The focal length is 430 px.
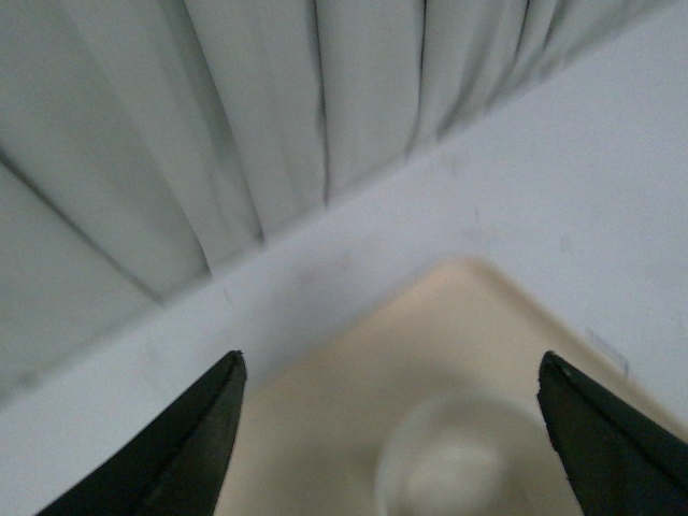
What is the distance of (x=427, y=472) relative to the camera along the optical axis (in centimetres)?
25.4

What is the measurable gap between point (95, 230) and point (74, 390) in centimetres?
13.4

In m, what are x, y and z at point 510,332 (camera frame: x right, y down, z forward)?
(0.120, 0.049, 0.309)

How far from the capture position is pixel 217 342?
1.106ft

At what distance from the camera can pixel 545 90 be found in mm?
478

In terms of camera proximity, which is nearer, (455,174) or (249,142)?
(249,142)

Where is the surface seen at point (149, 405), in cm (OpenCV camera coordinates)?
(-14.2, 10.4, 31.3)

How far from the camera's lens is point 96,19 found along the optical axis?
7.66 inches

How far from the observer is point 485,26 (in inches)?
14.37

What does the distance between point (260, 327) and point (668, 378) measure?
28.4 cm

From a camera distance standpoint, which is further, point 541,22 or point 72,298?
point 541,22

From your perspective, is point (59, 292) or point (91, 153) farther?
point (59, 292)

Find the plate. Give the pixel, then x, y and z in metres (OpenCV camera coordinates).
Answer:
[354,376], at (0.008, 0.080, 0.305)

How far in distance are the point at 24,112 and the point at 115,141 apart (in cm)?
4.6

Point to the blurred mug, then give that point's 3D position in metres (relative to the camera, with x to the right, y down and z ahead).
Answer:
(462, 462), at (0.071, 0.119, 0.255)

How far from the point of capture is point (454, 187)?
0.405m

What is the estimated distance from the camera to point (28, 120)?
0.220 metres

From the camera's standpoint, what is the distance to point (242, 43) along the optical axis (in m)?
0.238

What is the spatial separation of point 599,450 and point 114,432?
12.62 inches
